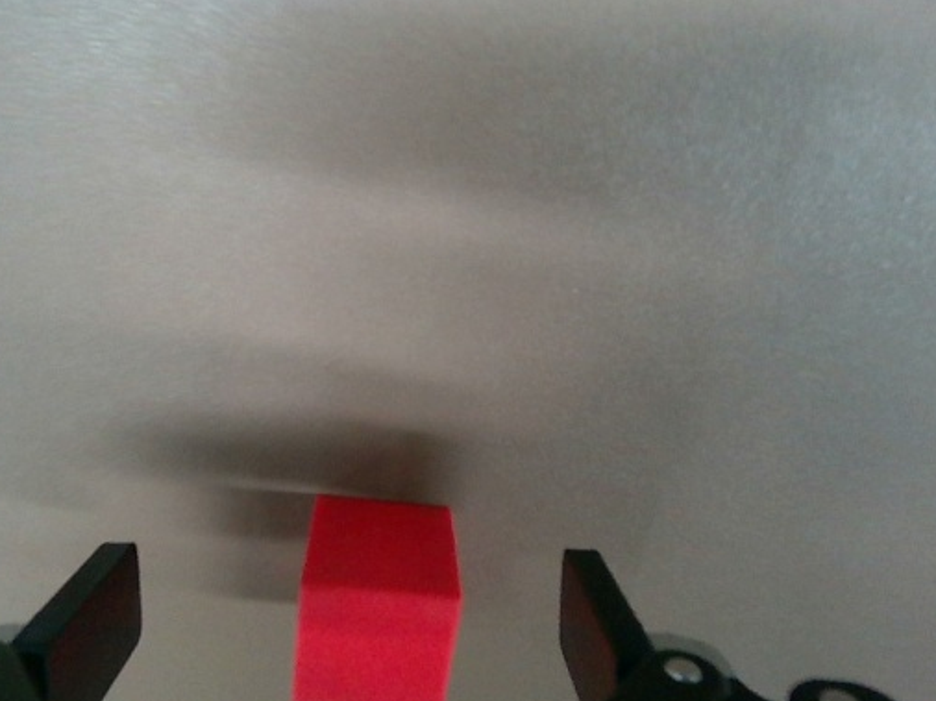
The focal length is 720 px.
Q: What move do the gripper fingers need, in their own frame, to reach the red cube seen at x=381, y=626? Tell me briefly.
A: I'd say 0.7 centimetres to the right, 0.1 centimetres down and 1.3 centimetres back.
